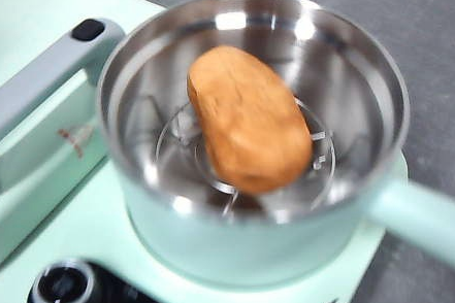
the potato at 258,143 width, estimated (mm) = 51
